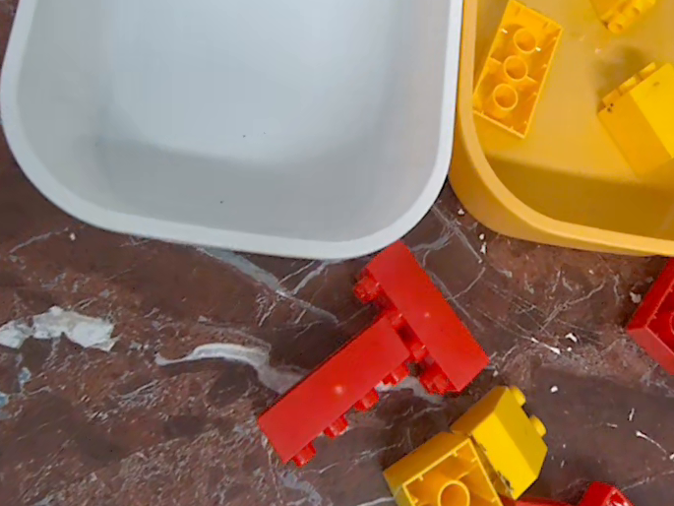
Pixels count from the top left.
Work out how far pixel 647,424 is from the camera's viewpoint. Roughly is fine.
The depth is 0.32 meters.

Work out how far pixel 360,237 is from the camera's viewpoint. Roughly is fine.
The depth is 0.25 meters.

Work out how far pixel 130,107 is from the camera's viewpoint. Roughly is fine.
The depth is 0.31 meters.

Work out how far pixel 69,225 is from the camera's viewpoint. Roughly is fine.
The depth is 0.30 meters.

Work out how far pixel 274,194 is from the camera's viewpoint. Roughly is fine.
The depth is 0.31 meters.

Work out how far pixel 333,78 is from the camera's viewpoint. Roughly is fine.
The depth is 0.32 meters.

